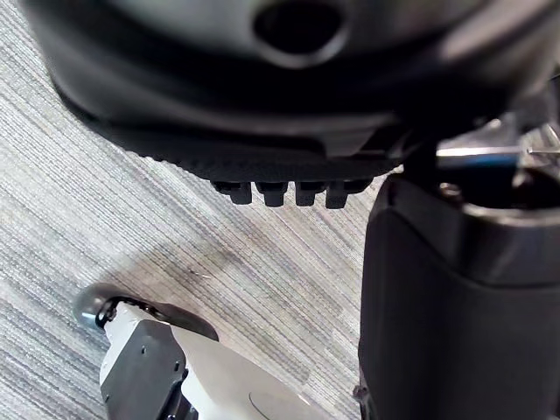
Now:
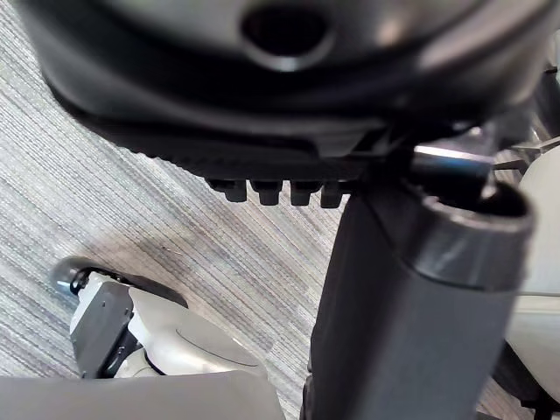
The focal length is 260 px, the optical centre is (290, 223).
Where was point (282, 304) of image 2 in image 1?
[316, 329]
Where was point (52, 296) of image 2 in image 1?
[73, 330]
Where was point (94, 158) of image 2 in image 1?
[118, 179]
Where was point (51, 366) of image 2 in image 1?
[72, 410]
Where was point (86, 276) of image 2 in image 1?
[113, 306]
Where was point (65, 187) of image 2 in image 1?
[88, 211]
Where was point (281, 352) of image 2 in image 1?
[318, 383]
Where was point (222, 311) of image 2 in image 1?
[254, 340]
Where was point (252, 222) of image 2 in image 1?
[281, 240]
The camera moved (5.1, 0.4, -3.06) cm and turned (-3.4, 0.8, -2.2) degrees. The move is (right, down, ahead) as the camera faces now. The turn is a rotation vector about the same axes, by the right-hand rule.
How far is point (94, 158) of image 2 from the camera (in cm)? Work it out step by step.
Same point in image 1: (118, 179)
Lens distortion: small
Corrected for the turn = (118, 179) rotated by (3.4, -0.8, 2.2) degrees = (113, 156)
Shift in x = 113 - 94 = 19 px
Pixels from centre = 113 - 290 = -177 px
Depth = (focal length × move right - pixels from centre × move ahead) / shift = (260 × 5.1 - (-177) × (-3.06)) / 19 = (1326 - 541.62) / 19 = 784.38 / 19 = 41.3 cm
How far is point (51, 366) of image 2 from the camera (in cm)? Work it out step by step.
Same point in image 1: (72, 410)
Lens distortion: small
Corrected for the turn = (72, 410) rotated by (3.4, -0.8, 2.2) degrees = (68, 381)
Shift in x = 68 - 51 = 17 px
Pixels from centre = 68 - 290 = -222 px
Depth = (focal length × move right - pixels from centre × move ahead) / shift = (260 × 5.1 - (-222) × (-3.06)) / 17 = (1326 - 679.32) / 17 = 646.68 / 17 = 38.0 cm
